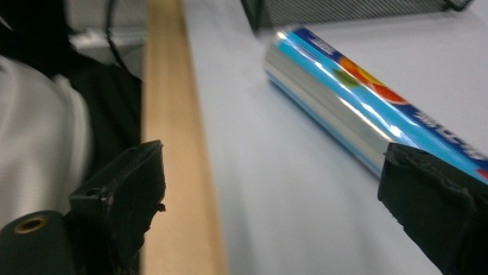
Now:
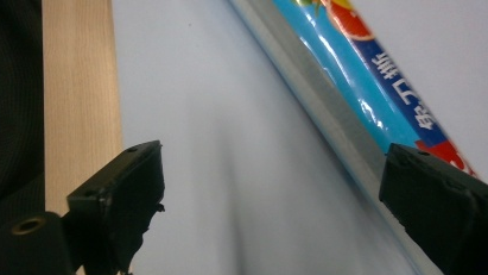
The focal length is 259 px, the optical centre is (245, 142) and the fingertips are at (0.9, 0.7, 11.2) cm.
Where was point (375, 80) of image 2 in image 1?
[419, 127]
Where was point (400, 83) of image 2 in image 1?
[443, 130]
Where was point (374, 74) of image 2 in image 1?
[416, 123]
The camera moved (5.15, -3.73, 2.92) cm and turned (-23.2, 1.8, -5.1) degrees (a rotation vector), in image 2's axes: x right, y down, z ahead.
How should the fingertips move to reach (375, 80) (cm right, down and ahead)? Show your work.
Same point in image 1: (419, 127)
Lens distortion: small
With the camera's turn undone = (419, 127) rotated by (23.2, -1.8, 5.1) degrees = (430, 32)
Disparity in x = 430 - 375 = 55 px
Pixels from centre = 430 - 245 = 185 px
Depth = (focal length · move right - pixels from centre · move ahead) / disparity = (259 · 5.15 - 185 · 2.92) / 55 = (1333.85 - 540.2) / 55 = 793.65 / 55 = 14.4 cm
Right of the camera = (x - centre x) · depth / focal length = (375 - 245) · 14.4 / 259 = 7.2 cm
Down from the camera = (y - centre y) · depth / focal length = (80 - 142) · 14.4 / 259 = -3.4 cm
From the fingertips = (right, down, depth) - fingertips = (7.2, -3.4, 14.4) - (0.9, 0.7, 11.2) = (6.3, -4.1, 3.2) cm
Between the fingers? no
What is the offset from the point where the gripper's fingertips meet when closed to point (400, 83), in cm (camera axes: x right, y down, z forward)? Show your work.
Same point in image 1: (443, 130)
Lens distortion: small
With the camera's turn undone = (443, 130) rotated by (23.2, -1.8, 5.1) degrees = (453, 38)
Disparity in x = 453 - 400 = 53 px
Pixels from centre = 453 - 245 = 208 px
Depth = (focal length · move right - pixels from centre · move ahead) / disparity = (259 · 5.15 - 208 · 2.92) / 53 = (1333.85 - 607.36) / 53 = 726.49 / 53 = 13.7 cm
Right of the camera = (x - centre x) · depth / focal length = (400 - 245) · 13.7 / 259 = 8.2 cm
Down from the camera = (y - centre y) · depth / focal length = (83 - 142) · 13.7 / 259 = -3.1 cm
From the fingertips = (right, down, depth) - fingertips = (8.2, -3.1, 13.7) - (0.9, 0.7, 11.2) = (7.3, -3.8, 2.5) cm
Between the fingers? no
